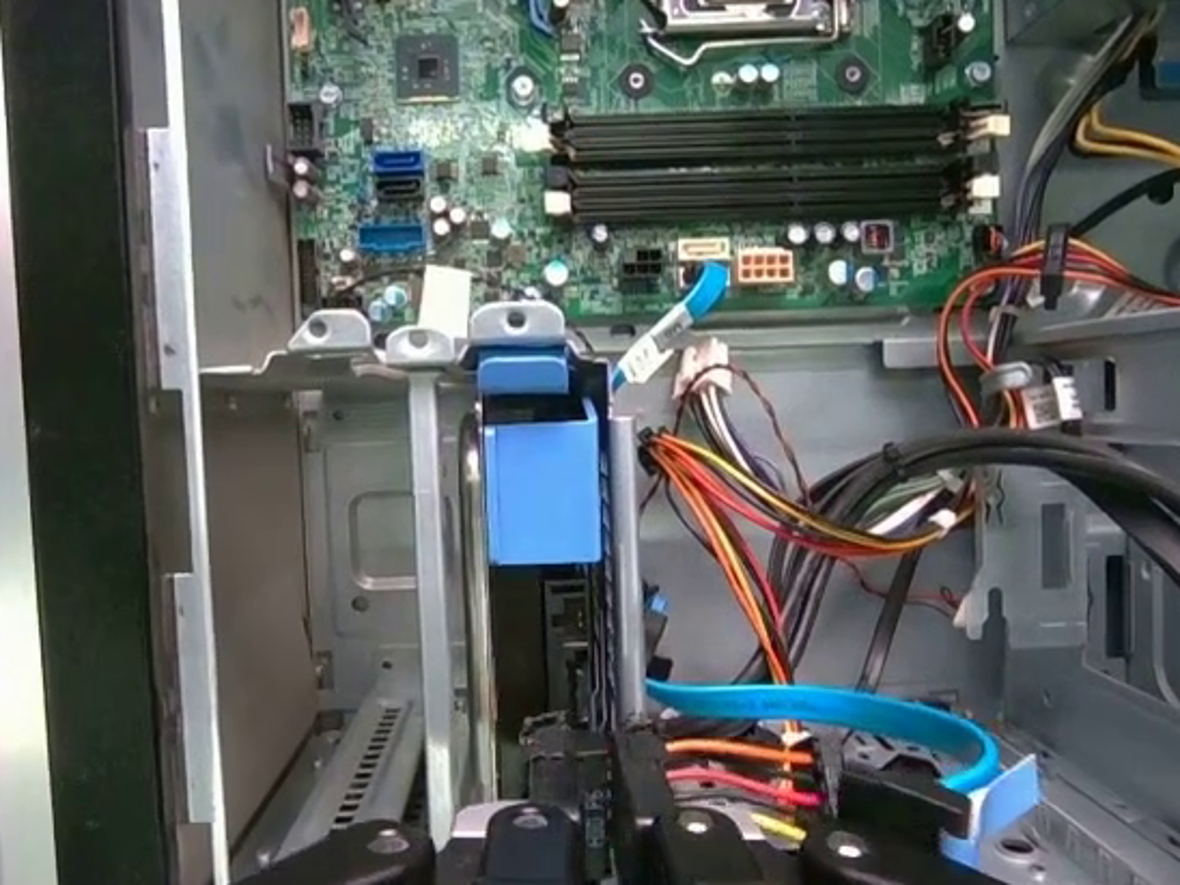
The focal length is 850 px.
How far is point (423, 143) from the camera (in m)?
0.300
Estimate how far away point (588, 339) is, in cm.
31.3
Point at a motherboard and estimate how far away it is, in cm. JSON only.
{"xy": [567, 104], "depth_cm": 30.0}
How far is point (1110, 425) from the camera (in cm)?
25.0
